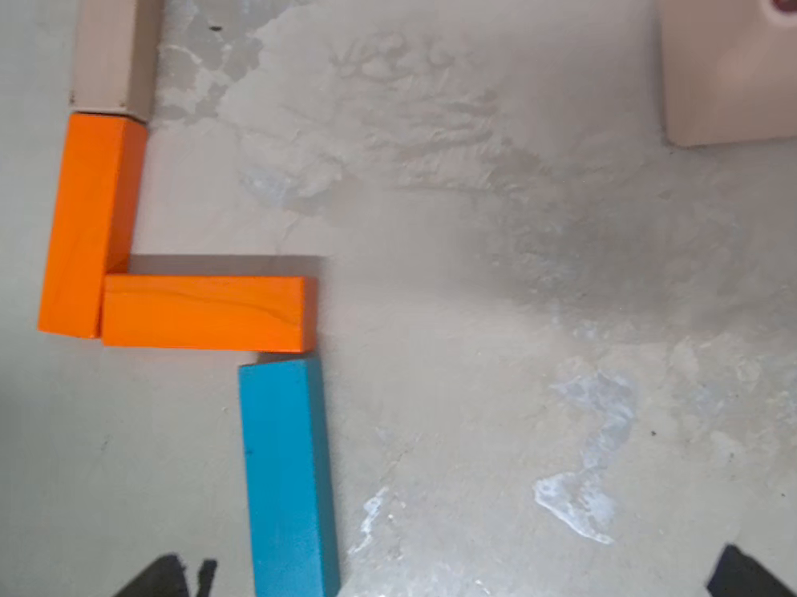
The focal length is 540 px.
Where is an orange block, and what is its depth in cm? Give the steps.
Position in the image: (104, 143)
Opposite edges: (53, 220), (131, 231)
Span in pixels = sqrt((131 - 53)^2 + (231 - 220)^2) = 79 px
True span ≈ 3.2 cm
Depth = focal length * true span / span in pixels = 540 * 3.2 / 79 = 21.9 cm
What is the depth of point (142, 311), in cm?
22.6
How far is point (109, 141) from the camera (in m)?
0.232
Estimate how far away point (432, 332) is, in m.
0.220
